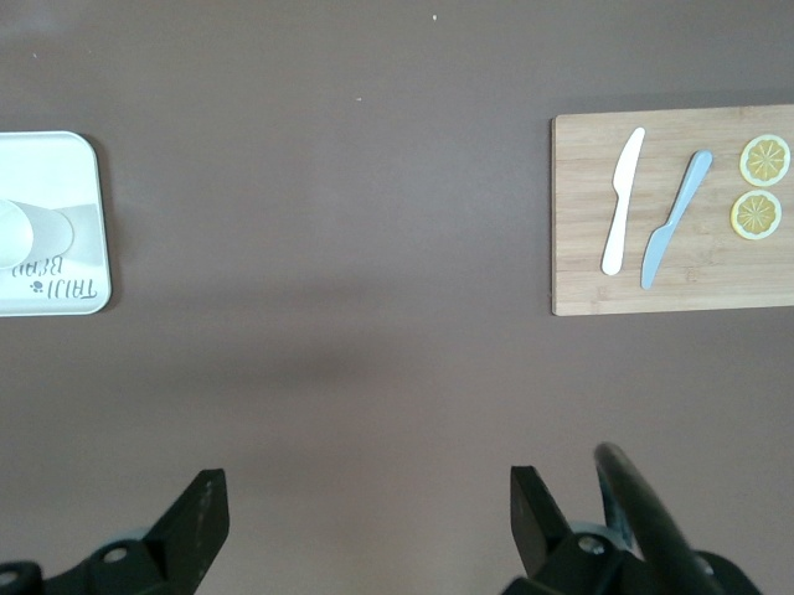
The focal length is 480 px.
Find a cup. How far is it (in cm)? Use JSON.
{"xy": [20, 244], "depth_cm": 56.0}
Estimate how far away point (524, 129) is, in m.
0.573
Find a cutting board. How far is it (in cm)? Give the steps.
Pixel: (712, 269)
Edge pixels: (669, 111), (676, 310)
Apparent span = √((676 − 669)² + (310 − 111)²) = 199 px
Real span ≈ 23.8 cm
Distance = focal length × real span ÷ apparent span = 480 × 23.8 ÷ 199 = 57.4 cm
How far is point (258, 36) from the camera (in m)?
0.559
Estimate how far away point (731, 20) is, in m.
0.554
